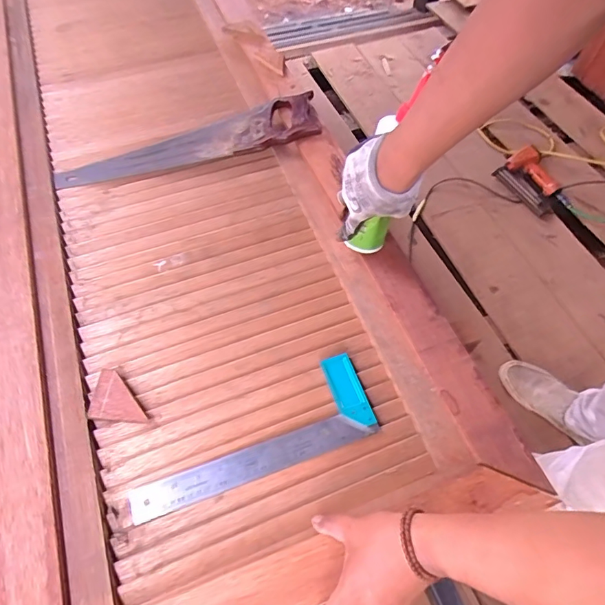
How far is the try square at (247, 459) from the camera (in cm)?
54.5
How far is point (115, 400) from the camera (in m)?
0.550
